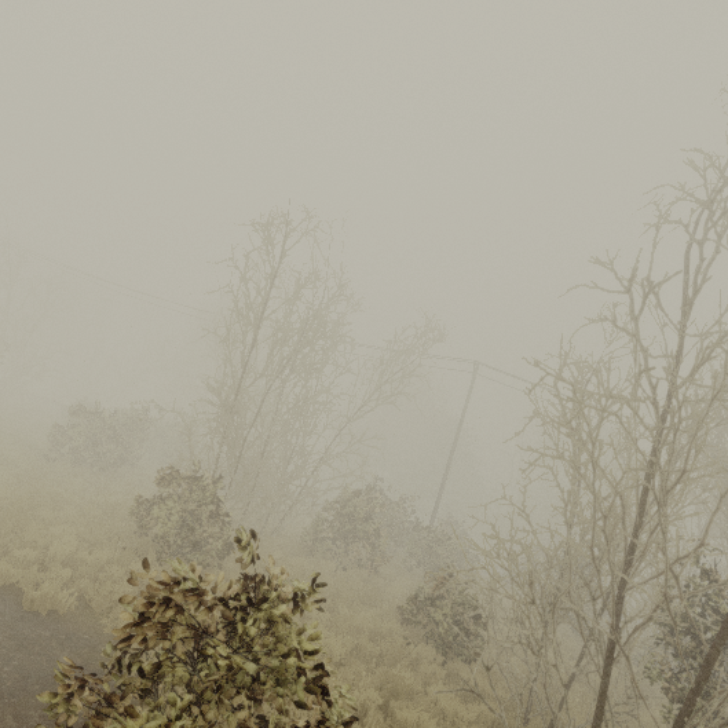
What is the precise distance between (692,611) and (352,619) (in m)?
6.97

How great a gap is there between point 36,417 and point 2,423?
724 centimetres

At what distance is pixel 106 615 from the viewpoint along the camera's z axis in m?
7.98

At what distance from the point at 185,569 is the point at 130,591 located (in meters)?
6.23

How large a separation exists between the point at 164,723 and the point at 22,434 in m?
24.1

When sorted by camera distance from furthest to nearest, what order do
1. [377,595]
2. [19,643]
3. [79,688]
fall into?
[377,595] → [19,643] → [79,688]

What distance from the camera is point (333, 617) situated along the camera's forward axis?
1045 cm

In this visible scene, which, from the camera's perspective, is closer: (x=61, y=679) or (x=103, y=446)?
(x=61, y=679)

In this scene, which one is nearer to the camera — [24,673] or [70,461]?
[24,673]

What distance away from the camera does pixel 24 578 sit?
7.90 m

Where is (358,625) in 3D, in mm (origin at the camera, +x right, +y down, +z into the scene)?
(-115, 6371, 10441)

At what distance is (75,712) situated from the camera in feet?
11.8

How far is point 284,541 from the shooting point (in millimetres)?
17060

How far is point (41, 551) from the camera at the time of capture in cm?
907

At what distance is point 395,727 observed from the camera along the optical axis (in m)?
6.80

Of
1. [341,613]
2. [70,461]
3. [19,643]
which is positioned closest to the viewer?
[19,643]

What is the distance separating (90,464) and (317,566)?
11357 millimetres

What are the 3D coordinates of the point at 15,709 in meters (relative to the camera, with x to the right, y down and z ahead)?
(-4.12, 4.11, 5.16)

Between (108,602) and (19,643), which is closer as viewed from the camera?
(19,643)

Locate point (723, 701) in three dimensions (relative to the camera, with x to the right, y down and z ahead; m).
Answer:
(3.81, 3.59, 4.45)

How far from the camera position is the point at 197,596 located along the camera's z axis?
325cm
